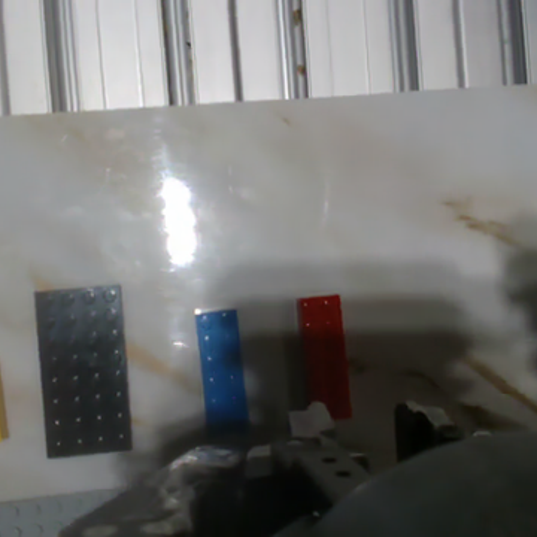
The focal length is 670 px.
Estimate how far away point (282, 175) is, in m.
0.267
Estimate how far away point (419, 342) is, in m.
0.271
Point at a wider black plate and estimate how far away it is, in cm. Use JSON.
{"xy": [82, 370], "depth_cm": 26.0}
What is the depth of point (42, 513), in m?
0.260
